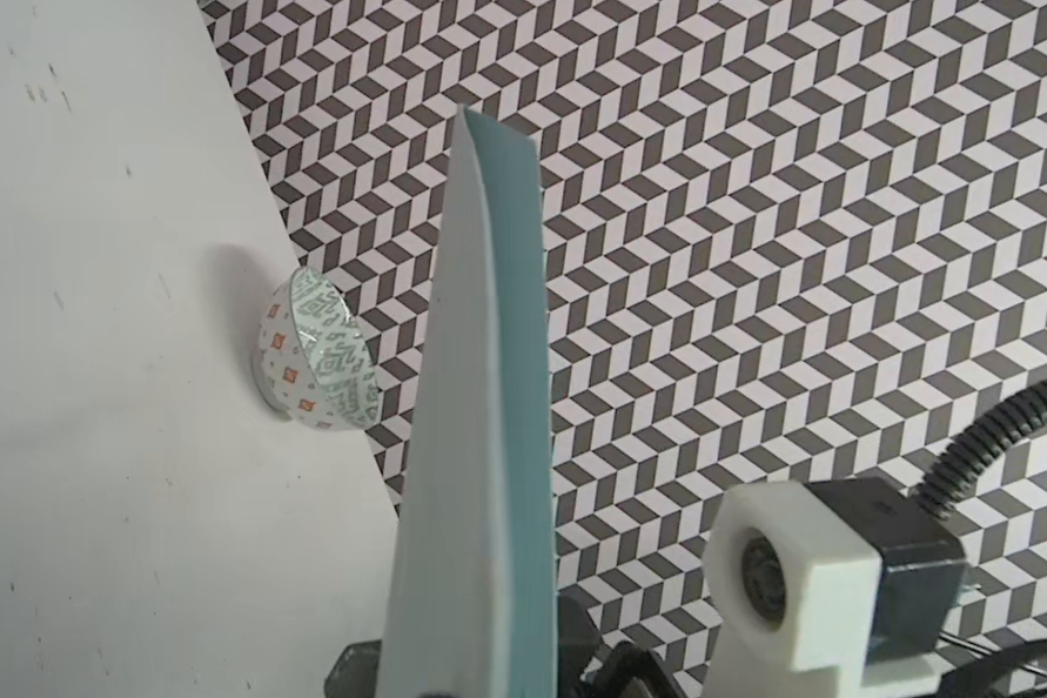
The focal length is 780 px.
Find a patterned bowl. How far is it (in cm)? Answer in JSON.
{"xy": [286, 370], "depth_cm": 52.5}
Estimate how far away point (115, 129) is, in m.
0.534
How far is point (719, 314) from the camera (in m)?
0.693
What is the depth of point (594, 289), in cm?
71.7
